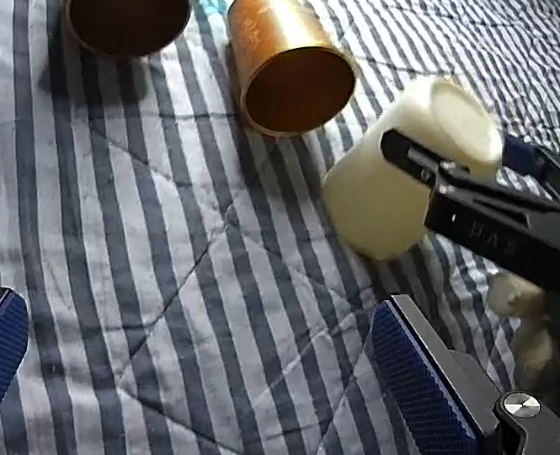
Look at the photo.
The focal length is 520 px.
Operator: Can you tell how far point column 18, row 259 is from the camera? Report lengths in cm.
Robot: 22.4 cm
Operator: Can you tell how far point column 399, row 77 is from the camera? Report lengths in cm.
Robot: 44.7 cm
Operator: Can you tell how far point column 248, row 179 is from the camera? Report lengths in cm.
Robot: 31.3 cm
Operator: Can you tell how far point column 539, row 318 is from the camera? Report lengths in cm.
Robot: 25.1 cm
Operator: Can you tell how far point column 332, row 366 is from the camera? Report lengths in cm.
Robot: 28.3 cm
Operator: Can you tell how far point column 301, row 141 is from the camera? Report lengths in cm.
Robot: 34.9 cm
